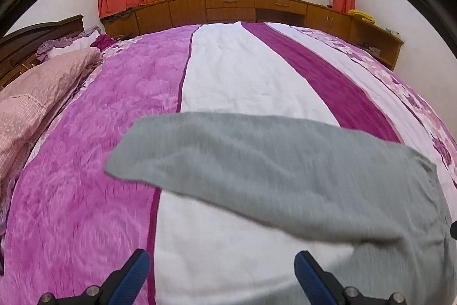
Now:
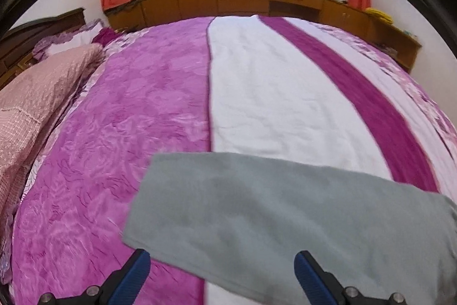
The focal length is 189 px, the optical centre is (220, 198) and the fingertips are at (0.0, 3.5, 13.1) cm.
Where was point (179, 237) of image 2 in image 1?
[148, 165]
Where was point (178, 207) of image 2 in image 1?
[149, 147]
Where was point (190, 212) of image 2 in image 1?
[157, 149]
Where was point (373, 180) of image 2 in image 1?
[320, 125]
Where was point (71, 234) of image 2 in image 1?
[65, 177]
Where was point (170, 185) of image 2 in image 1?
[144, 134]
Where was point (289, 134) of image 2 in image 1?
[241, 99]
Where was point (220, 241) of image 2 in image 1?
[178, 163]
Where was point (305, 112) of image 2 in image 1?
[258, 85]
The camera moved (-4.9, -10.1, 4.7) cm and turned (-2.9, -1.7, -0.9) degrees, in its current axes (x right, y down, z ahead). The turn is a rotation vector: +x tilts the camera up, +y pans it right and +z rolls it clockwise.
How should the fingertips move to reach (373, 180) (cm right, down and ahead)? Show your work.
Match in image 1: (320, 125)
Lens distortion: too large to triangulate
Depth ~ 19.9 cm
Right of the camera ~ 21.5 cm
Down from the camera ~ -2.5 cm
From the fingertips = (right, down, depth) - fingertips = (21.5, -2.5, 19.9) - (0.0, 3.5, 13.1) = (21.5, -6.0, 6.8) cm
Would closing now pinch that exact spot? no
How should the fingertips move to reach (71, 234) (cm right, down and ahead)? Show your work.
Match in image 1: (65, 177)
Lens distortion: too large to triangulate
Depth ~ 20.0 cm
Right of the camera ~ -21.0 cm
Down from the camera ~ 5.0 cm
From the fingertips = (right, down, depth) - fingertips = (-21.0, 5.0, 20.0) - (0.0, 3.5, 13.1) = (-21.0, 1.5, 6.9) cm
Would closing now pinch that exact spot? no
